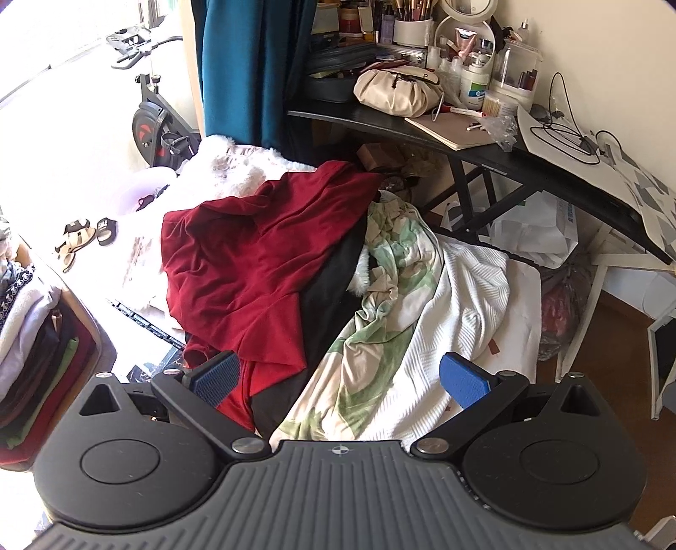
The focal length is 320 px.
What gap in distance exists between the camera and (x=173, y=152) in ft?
3.62

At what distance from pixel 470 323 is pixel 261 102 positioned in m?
0.69

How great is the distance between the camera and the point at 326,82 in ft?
2.29

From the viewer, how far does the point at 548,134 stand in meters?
0.63

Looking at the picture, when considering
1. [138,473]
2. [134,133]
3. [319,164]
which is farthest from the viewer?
[134,133]

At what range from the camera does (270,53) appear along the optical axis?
1.857ft

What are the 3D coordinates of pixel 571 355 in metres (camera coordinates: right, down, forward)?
(0.884, 0.292, 0.937)

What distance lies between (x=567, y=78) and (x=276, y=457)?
3.962ft

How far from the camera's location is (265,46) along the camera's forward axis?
55.0cm

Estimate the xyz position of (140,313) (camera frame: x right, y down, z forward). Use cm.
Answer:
(-41.5, 7.1, 56.1)

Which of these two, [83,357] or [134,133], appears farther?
[134,133]

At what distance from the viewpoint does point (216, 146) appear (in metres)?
0.74

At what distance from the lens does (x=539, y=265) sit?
924 millimetres

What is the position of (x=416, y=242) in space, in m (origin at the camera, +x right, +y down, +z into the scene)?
(0.159, -0.075, 0.633)

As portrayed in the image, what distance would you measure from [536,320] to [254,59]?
842 millimetres

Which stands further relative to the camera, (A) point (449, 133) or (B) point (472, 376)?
(A) point (449, 133)

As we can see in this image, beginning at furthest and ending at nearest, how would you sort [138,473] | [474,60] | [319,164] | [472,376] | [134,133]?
[134,133], [319,164], [474,60], [472,376], [138,473]

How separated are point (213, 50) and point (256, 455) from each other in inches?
29.90

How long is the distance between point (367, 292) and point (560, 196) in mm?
472

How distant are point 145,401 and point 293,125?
82.3 centimetres

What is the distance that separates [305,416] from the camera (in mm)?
454

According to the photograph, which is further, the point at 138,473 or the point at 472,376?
the point at 472,376

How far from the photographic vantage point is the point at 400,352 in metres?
0.51
